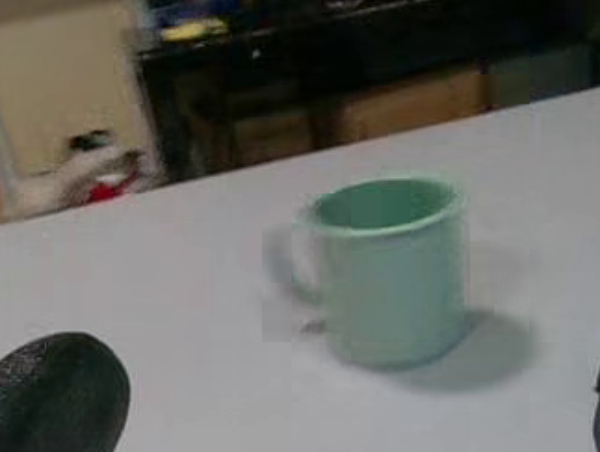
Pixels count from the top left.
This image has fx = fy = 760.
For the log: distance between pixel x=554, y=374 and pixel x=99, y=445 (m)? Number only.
0.317
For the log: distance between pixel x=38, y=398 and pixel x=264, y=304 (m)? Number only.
0.404
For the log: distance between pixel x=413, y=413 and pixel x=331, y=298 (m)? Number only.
0.076
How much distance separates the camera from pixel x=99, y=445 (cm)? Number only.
9.0
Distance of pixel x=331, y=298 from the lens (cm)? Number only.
39.6
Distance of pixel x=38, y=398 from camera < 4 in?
yes
